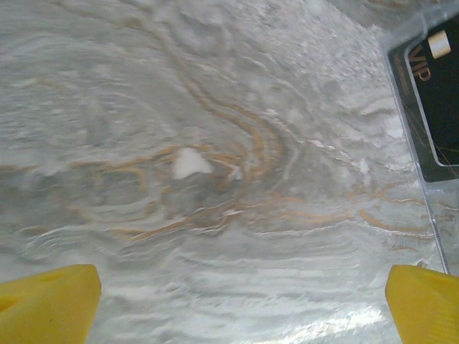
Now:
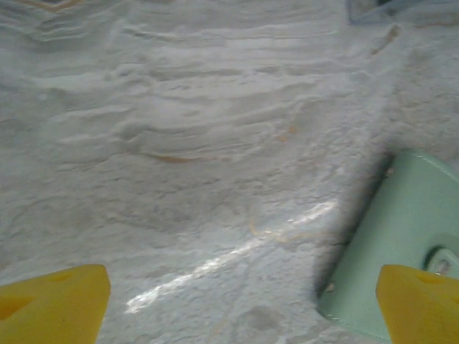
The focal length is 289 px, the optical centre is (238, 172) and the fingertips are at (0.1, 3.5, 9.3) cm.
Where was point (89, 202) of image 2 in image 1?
out of view
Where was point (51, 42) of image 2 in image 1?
[124, 263]
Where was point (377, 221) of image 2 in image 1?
out of view
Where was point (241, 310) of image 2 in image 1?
out of view
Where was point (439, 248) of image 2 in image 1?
out of view
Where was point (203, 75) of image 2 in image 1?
[233, 295]
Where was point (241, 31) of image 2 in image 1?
[271, 261]
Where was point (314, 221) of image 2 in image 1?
out of view
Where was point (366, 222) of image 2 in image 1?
out of view
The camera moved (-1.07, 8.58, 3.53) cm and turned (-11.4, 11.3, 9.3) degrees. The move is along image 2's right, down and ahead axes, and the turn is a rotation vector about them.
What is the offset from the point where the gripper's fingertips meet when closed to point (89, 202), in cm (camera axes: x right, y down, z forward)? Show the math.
In image 1: out of view, so can't triangulate
Depth by eye ≈ 13.0 cm
Right of the camera = (x - centre x) × depth / focal length = (89 - 238) × 13.0 / 289 = -6.7 cm
Down from the camera = (y - centre y) × depth / focal length = (202 - 172) × 13.0 / 289 = 1.3 cm
From the fingertips = (right, down, depth) - fingertips = (-6.7, 1.3, 13.0) - (0.1, 3.5, 9.3) = (-6.8, -2.2, 3.7) cm
Between the fingers? no
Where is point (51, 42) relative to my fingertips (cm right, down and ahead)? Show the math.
In image 1: (124, 263)
Lens distortion: small
With the camera's turn undone = (124, 263) rotated by (11.4, -11.3, -9.3) degrees = (73, 231)
Shift in y = 231 - 42 = 189 px
Pixels from centre = 231 - 172 = 59 px
Depth = (focal length × move down - pixels from centre × move ahead) / shift = (289 × 8.58 - 59 × 3.53) / 189 = (2479.62 - 208.27) / 189 = 2271.35 / 189 = 12.0 cm
Right of the camera ≈ -7.9 cm
Down from the camera ≈ -5.5 cm
From the fingertips = (right, down, depth) - fingertips = (-7.9, -5.5, 12.0) - (0.1, 3.5, 9.3) = (-8.0, -9.0, 2.7) cm
Between the fingers? no
